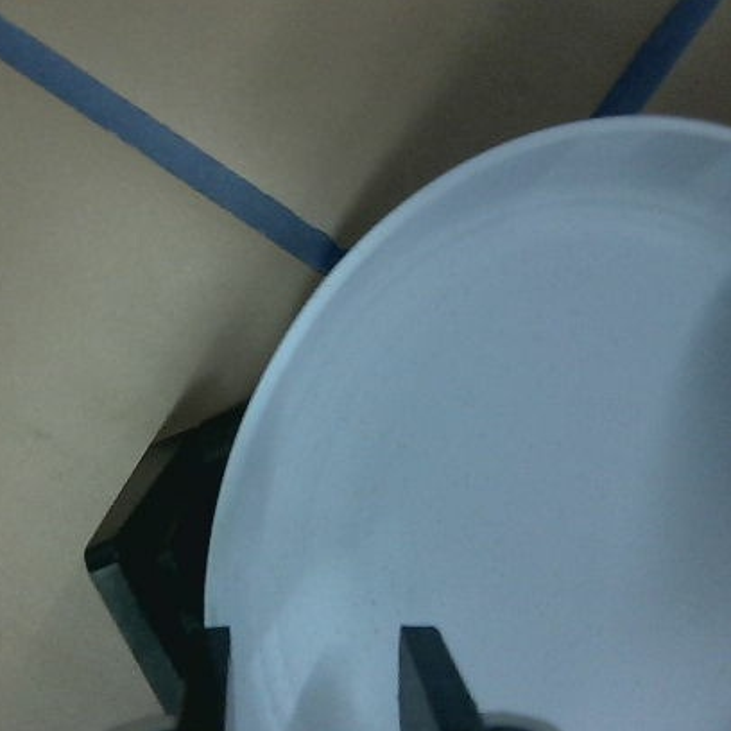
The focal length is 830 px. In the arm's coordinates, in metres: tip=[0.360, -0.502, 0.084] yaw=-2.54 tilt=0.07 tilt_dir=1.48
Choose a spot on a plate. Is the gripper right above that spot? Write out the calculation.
Plate: at (529, 434)
Where the gripper would land: (312, 627)
Offset right in the picture ≈ 0.051 m
Offset up in the picture ≈ 0.038 m
Picture right, in the arm's axes = (cos(yaw), sin(yaw)) = (cos(-2.54), sin(-2.54)) = (-0.824, -0.566)
Picture up, in the arm's axes = (-sin(yaw), cos(yaw)) = (0.566, -0.824)
Move = offset right × picture right + offset up × picture up = 0.051 × (-0.824, -0.566) + 0.038 × (0.566, -0.824) = (-0.021, -0.060) m
Goal = tip + move = (0.360, -0.502) + (-0.021, -0.060) = (0.339, -0.562) m
Distance to move = √((-0.021)² + (-0.060)²) = 0.064 m
Lined up (within 0.02 m)? 0.064 ≥ 0.02, so no
